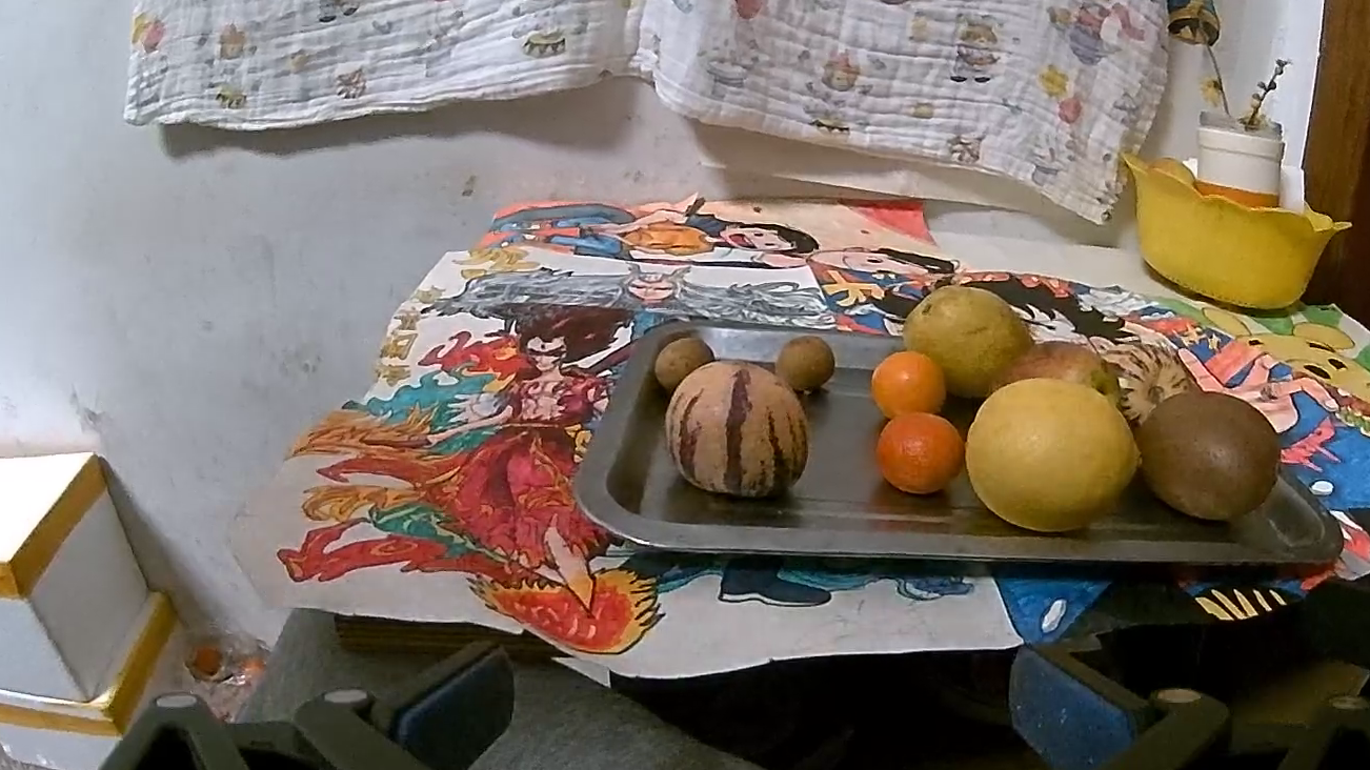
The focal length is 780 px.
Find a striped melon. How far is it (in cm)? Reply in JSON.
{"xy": [737, 428], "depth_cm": 26.5}
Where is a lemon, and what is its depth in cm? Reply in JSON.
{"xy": [1052, 454], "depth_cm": 25.1}
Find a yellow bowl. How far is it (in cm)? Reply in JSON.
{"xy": [1229, 237], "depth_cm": 53.6}
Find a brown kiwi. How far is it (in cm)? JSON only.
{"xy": [1208, 454], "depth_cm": 27.2}
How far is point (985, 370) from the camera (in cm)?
35.3
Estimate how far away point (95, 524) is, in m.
0.691
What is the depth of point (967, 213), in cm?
68.9
